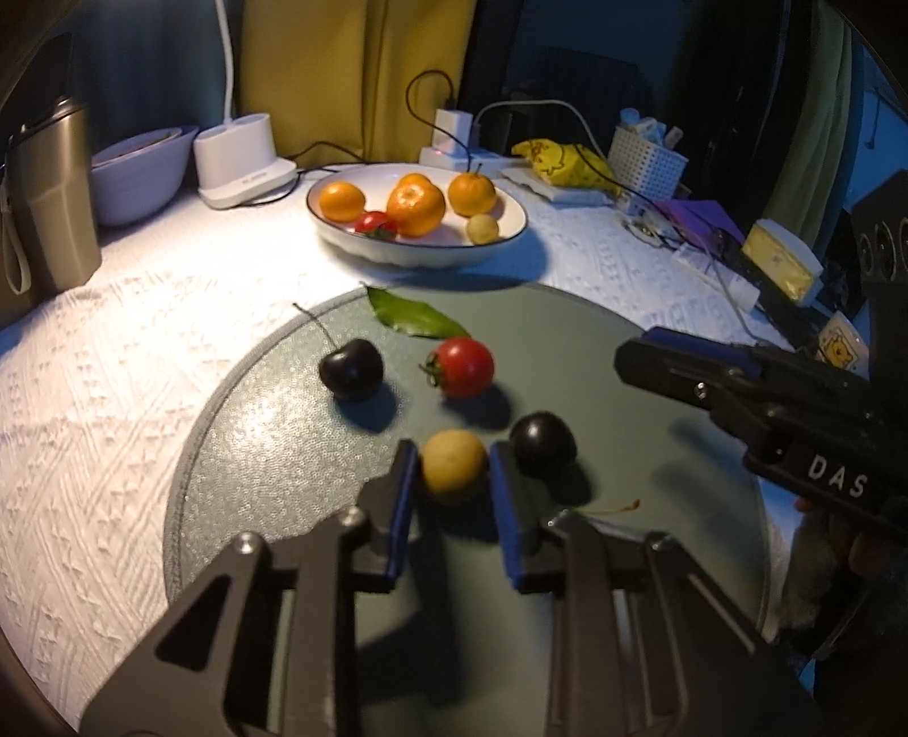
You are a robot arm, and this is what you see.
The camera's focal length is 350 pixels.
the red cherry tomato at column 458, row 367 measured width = 3 centimetres
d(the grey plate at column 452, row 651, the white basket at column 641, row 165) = 57 centimetres
